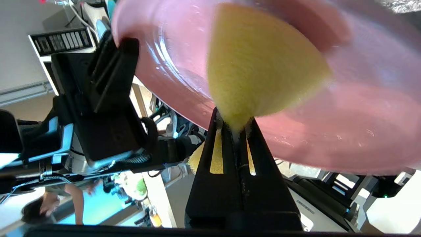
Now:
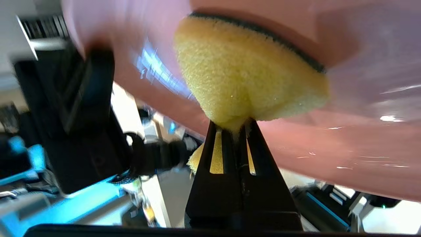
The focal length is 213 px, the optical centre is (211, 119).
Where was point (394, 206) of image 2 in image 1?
[395, 195]
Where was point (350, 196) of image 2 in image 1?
[351, 187]
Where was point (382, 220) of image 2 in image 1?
[384, 210]
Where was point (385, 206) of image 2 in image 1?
[387, 196]
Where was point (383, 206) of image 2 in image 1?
[385, 196]
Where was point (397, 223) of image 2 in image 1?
[399, 212]
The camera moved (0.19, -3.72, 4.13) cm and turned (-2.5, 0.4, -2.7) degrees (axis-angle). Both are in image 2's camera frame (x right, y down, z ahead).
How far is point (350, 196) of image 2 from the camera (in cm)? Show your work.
Match in image 1: (351, 187)
Lens distortion: small
Without the rotation = (351, 187) rotated by (2.5, -0.4, 2.7) degrees = (344, 183)
Disparity in y = 183 - 196 = -13 px
Pixels from centre = 183 - 119 = 64 px
Depth = (focal length * move down - pixels from centre * move ahead) / disparity = (213 * (-3.72) - 64 * 4.13) / (-13) = (-792.36 - 264.32) / (-13) = -1056.68 / (-13) = 81.3 cm
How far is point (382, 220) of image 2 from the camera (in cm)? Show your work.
Match in image 1: (384, 210)
Lens distortion: small
Without the rotation = (384, 210) rotated by (2.5, -0.4, 2.7) degrees = (374, 207)
Disparity in y = 207 - 220 = -13 px
Pixels from centre = 207 - 119 = 88 px
Depth = (focal length * move down - pixels from centre * move ahead) / disparity = (213 * (-3.72) - 88 * 4.13) / (-13) = (-792.36 - 363.44) / (-13) = -1155.8 / (-13) = 88.9 cm
